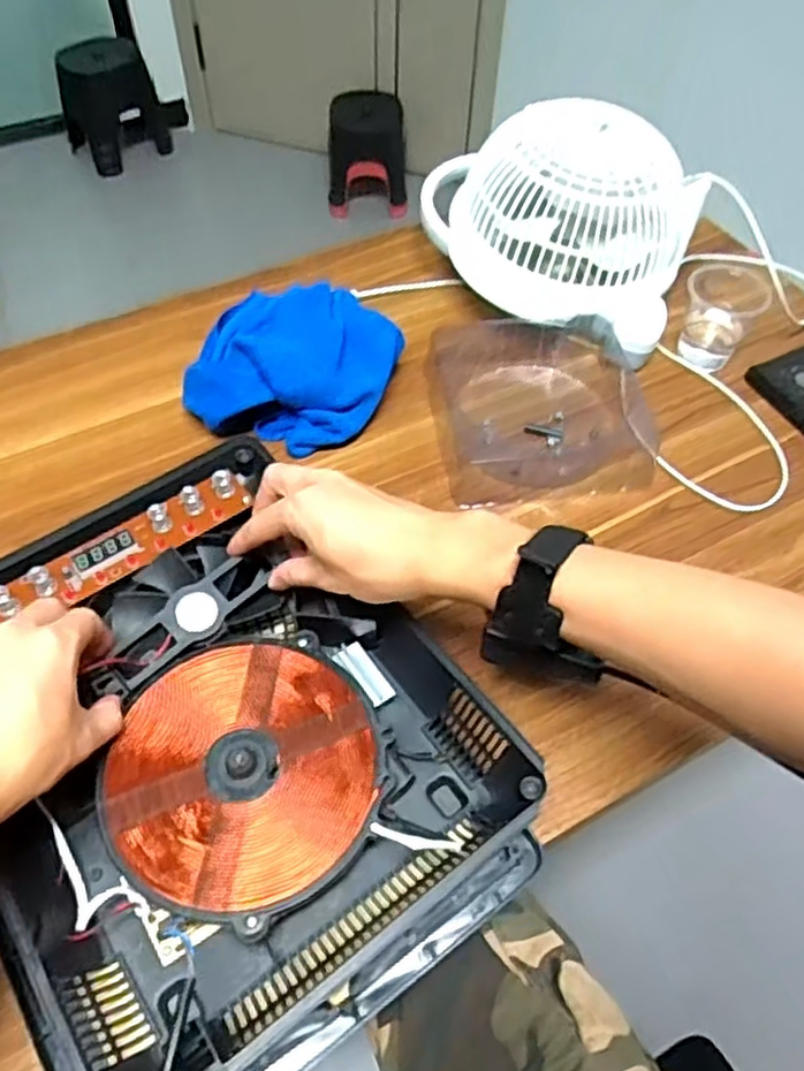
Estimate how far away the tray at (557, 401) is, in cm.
67.9
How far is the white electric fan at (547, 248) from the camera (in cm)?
74.2
